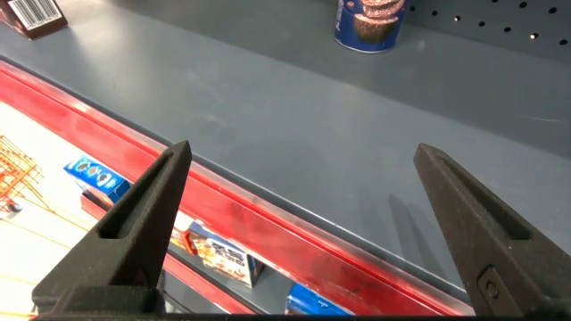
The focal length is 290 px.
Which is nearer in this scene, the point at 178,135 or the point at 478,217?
the point at 478,217

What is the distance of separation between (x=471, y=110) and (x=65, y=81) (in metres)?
0.336

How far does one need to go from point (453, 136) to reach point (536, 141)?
0.060m

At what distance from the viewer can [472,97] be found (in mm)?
244

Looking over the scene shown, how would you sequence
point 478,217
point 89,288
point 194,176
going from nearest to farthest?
point 89,288 → point 478,217 → point 194,176

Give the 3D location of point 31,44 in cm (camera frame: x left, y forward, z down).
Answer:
(24.5, 28.1, -11.3)

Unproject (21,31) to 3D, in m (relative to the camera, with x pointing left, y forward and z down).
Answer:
(0.258, 0.286, -0.127)

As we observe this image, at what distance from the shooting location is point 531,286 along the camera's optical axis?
0.066 m

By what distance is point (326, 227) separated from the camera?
0.528ft

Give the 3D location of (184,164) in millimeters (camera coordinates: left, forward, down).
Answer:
(40, 116, 2)

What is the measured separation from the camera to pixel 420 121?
221mm

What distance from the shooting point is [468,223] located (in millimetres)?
88

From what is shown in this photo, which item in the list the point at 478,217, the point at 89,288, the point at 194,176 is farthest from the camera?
the point at 194,176

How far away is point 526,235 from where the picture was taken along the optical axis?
79mm

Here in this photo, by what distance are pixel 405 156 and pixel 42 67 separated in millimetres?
313

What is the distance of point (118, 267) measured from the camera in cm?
6.8

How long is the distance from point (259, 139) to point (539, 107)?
0.752 ft

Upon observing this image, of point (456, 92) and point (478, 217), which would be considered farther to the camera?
point (456, 92)

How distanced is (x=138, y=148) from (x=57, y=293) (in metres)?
0.155

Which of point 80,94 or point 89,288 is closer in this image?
point 89,288

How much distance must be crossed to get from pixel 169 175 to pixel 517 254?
4.08 inches

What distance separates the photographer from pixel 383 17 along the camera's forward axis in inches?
10.52

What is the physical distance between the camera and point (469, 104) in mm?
237
